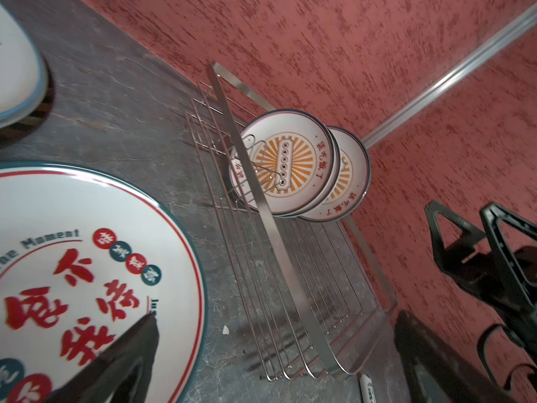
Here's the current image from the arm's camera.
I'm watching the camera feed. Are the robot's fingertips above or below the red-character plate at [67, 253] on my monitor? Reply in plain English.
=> The robot's fingertips appear below the red-character plate at [67, 253] in the image.
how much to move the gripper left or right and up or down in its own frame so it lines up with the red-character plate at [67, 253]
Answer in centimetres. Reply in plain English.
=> Shift 15.6cm left and 3.4cm down.
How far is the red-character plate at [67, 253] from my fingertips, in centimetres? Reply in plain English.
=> About 17.9cm.
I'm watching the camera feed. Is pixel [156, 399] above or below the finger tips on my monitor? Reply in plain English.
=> In the photo, pixel [156, 399] is below the finger tips.
